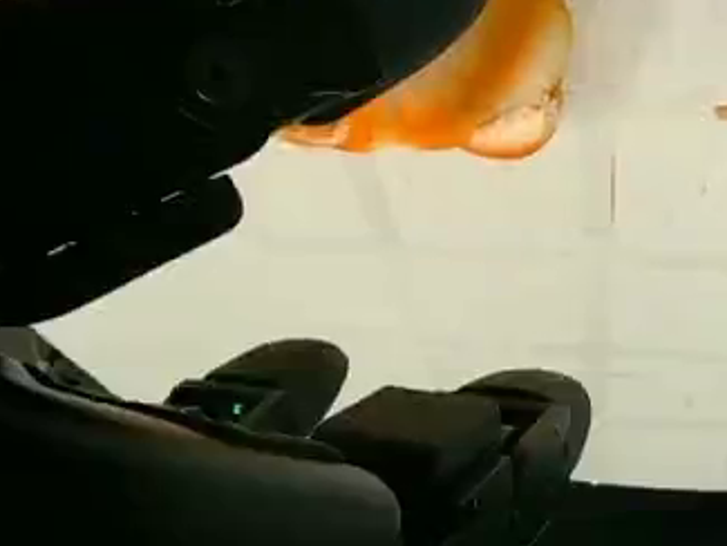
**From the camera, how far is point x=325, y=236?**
I'd estimate 37.1 cm.

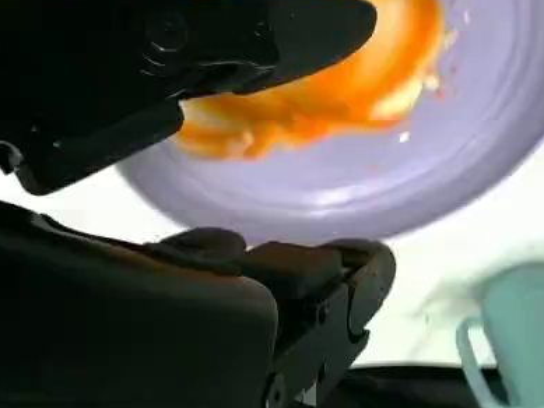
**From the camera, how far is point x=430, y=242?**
I'd estimate 34.6 cm.

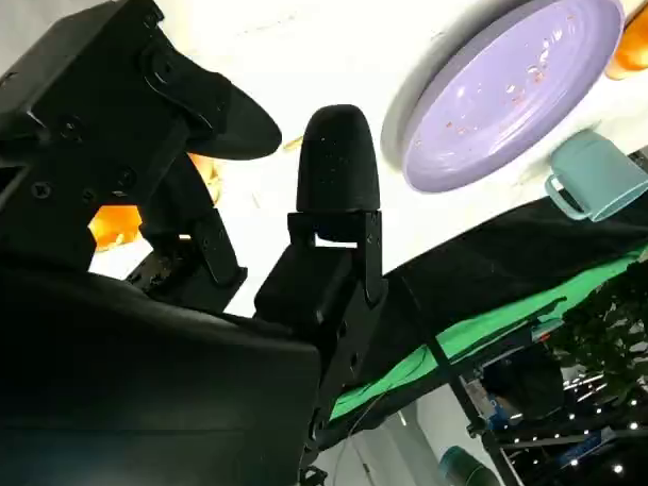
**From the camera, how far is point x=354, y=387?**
I'd estimate 80.6 cm.

